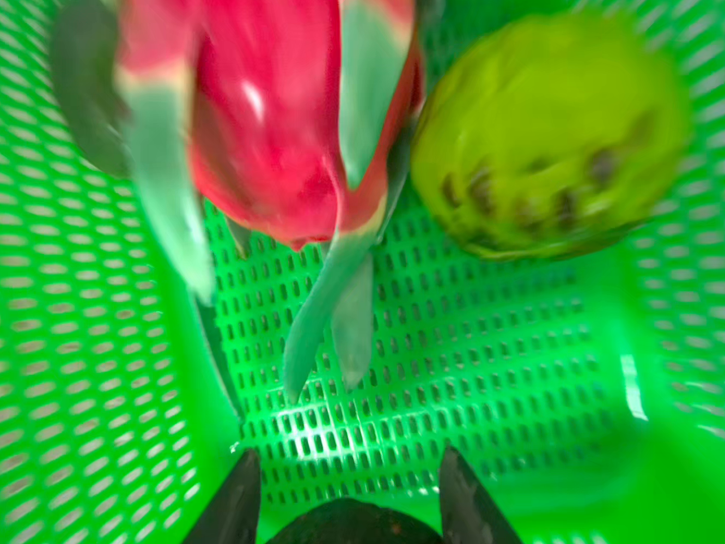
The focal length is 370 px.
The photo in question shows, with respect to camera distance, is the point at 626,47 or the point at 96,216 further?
the point at 96,216

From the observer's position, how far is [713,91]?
110mm

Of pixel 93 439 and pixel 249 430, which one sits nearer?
pixel 93 439

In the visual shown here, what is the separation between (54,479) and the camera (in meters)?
0.124

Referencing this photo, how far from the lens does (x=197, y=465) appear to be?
17.4cm

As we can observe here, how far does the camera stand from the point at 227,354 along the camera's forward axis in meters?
0.186

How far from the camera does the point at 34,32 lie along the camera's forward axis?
0.144 meters

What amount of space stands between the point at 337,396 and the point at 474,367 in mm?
64

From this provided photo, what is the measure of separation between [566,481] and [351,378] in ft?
0.334

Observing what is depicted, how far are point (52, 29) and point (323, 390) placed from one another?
7.08 inches

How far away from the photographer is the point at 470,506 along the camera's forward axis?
0.063 m

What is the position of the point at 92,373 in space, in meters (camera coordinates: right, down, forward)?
(-0.106, 0.037, 0.141)

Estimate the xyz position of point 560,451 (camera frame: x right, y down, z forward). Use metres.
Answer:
(0.084, 0.071, 0.162)

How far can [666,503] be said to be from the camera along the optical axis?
142 mm

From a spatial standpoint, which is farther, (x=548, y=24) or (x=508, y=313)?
(x=508, y=313)

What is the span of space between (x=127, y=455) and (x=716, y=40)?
24.0cm

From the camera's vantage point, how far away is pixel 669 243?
0.135 m
